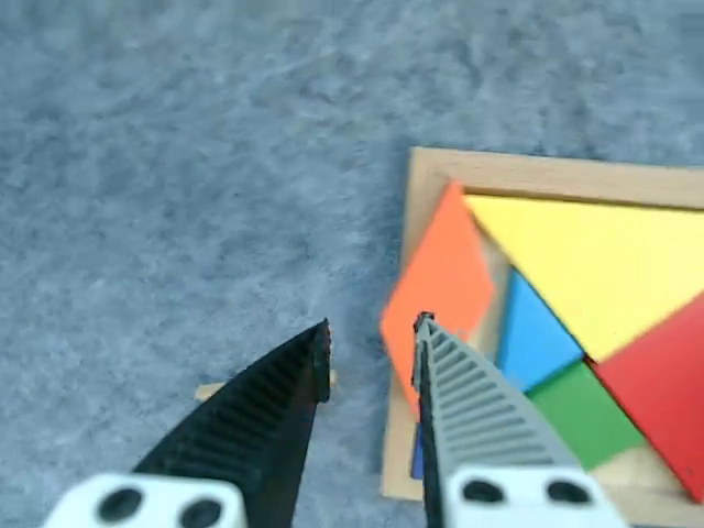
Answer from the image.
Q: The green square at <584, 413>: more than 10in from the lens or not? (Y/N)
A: N.
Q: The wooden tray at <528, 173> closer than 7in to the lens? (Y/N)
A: Y.
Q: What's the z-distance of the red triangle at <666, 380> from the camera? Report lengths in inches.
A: 6.2
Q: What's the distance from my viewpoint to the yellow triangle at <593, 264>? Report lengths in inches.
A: 5.8
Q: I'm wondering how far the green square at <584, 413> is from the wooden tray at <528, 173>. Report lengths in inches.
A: 3.2
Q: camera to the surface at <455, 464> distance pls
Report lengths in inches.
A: 3.1
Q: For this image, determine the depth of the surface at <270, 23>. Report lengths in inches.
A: 5.6
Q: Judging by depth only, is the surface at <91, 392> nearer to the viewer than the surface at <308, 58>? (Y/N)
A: N.
